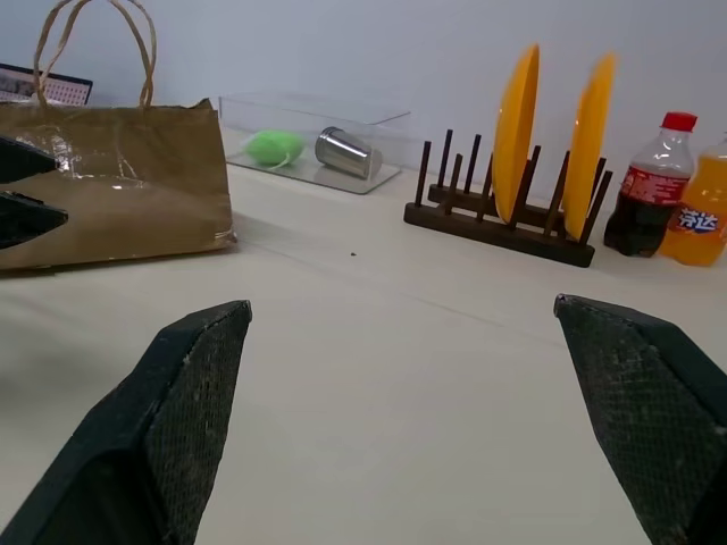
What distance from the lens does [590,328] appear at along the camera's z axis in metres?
0.090

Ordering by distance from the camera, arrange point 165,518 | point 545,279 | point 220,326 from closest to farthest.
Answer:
point 165,518, point 220,326, point 545,279

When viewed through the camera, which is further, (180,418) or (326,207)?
(326,207)

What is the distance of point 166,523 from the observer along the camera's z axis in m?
0.063

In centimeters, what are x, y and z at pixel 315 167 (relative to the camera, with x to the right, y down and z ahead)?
(-6.2, -16.0, 67.7)

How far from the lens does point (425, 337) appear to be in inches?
12.98

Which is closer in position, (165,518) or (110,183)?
(165,518)

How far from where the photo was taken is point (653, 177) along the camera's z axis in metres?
0.474

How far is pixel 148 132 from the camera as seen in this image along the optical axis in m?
0.374

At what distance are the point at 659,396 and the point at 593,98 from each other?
1.368 ft

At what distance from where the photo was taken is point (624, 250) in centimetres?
51.4

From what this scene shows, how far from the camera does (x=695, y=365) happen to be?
67mm

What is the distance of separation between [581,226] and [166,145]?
0.397 metres

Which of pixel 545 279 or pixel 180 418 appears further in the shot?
pixel 545 279

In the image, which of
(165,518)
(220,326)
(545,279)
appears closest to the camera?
(165,518)

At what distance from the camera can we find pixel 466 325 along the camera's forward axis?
35.0cm

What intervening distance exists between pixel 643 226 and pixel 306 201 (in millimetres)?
393

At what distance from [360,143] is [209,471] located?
60.9cm

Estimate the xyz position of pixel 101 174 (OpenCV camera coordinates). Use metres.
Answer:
(-0.212, -0.083, 0.369)

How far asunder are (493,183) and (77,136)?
39.1cm

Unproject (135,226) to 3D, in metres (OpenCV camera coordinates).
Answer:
(-0.187, -0.040, 0.377)

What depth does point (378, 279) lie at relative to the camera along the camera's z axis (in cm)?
40.2

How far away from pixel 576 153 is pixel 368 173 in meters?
0.294
